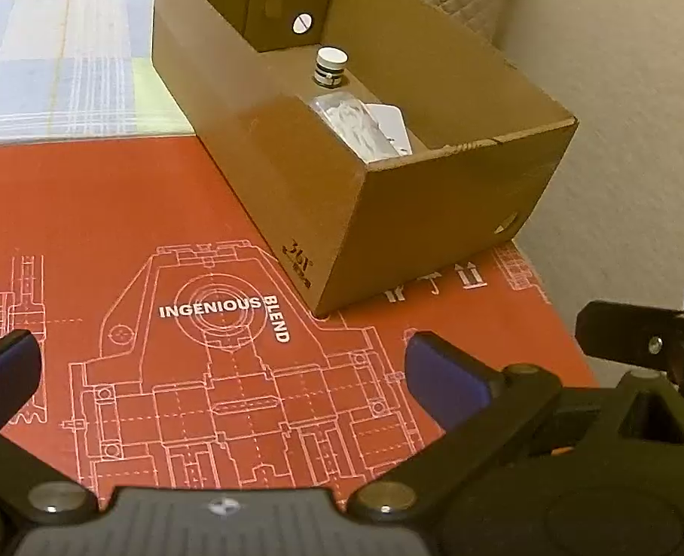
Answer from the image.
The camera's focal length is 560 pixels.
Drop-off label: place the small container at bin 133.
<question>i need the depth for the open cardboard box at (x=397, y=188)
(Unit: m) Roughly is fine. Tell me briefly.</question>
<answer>Approximately 0.31 m.</answer>
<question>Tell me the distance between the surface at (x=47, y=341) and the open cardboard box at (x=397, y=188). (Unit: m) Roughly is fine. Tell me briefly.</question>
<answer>~0.23 m</answer>
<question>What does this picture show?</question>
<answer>An open brown cardboard box holding a small white-lidded container and a clear packet sits on a red surface printed with white technical drawings, with a gripper in the foreground.</answer>
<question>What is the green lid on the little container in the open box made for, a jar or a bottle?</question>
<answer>The lid is white, not green.</answer>
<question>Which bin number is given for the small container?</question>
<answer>The small container should go to bin 133.</answer>
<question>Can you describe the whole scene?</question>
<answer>A dark gripper reaches in from the bottom of the view over a red surface covered in white line drawings of machinery. An open brown cardboard box stands on it with a few small items inside. A checked cloth is visible at the upper left and a plain pale wall is on the right.</answer>
